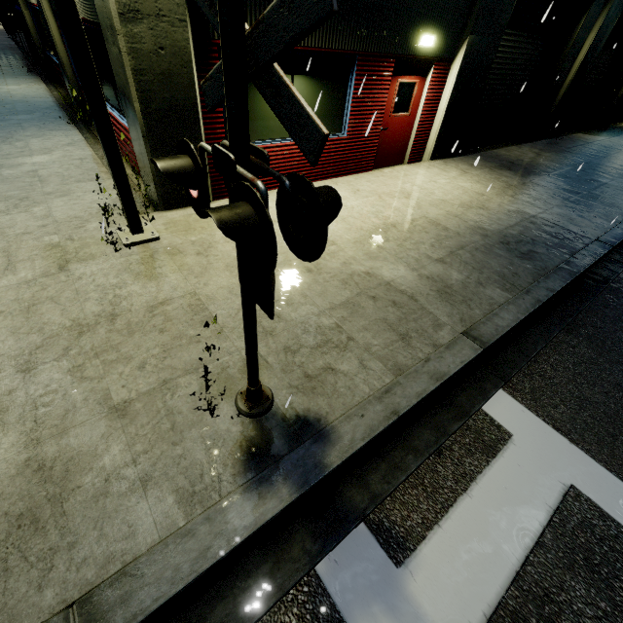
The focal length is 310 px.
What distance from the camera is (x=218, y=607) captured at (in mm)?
2105

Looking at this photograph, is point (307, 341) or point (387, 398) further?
point (307, 341)

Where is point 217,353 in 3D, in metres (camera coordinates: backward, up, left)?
(-3.44, -0.47, 1.04)

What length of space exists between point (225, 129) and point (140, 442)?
5503 millimetres

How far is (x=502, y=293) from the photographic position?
4785 mm

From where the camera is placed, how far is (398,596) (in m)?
2.29

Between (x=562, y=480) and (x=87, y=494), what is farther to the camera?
(x=562, y=480)

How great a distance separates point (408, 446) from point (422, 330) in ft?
4.98

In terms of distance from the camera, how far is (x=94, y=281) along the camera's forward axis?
13.6ft

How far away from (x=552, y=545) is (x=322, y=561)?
6.38 feet

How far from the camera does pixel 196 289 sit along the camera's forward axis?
4207 millimetres

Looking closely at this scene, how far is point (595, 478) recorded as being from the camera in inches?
121

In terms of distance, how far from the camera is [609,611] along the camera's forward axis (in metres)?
2.33

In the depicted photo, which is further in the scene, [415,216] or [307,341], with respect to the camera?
[415,216]

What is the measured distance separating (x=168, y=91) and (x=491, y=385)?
614cm

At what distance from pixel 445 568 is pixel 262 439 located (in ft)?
5.74

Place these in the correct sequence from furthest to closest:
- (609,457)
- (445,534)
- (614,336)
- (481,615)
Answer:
1. (614,336)
2. (609,457)
3. (445,534)
4. (481,615)

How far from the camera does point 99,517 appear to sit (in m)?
2.26

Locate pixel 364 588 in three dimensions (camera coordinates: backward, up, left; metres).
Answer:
(-2.30, -2.05, -0.39)

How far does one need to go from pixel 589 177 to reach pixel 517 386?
10.2 meters

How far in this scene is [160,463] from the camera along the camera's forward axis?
2.56m

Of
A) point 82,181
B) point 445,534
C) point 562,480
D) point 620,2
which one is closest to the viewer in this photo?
point 445,534

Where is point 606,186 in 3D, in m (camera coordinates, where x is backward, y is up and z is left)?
(-9.41, 3.78, -8.92)
